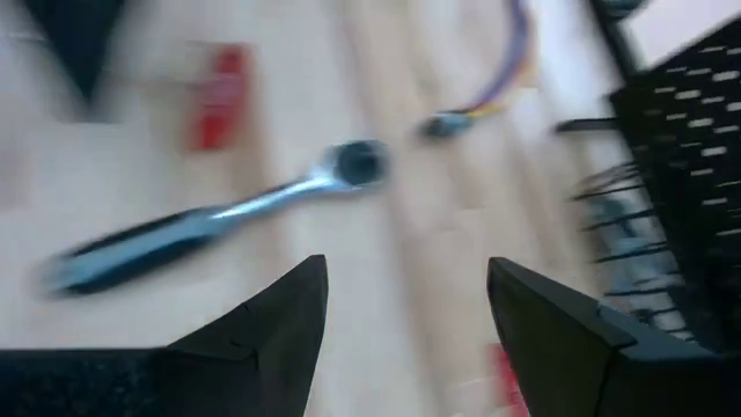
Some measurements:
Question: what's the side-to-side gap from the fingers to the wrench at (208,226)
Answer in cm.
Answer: Measured sideways from the fingers, the position of the wrench at (208,226) is 10.1 centimeters left.

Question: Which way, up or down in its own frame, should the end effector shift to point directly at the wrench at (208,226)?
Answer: In the gripper's frame, the vertical direction toward the wrench at (208,226) is down.

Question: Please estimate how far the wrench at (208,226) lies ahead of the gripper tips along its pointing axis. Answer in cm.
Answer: The wrench at (208,226) lies ahead of the gripper tips, along the gripper axis, by 9.0 centimeters.

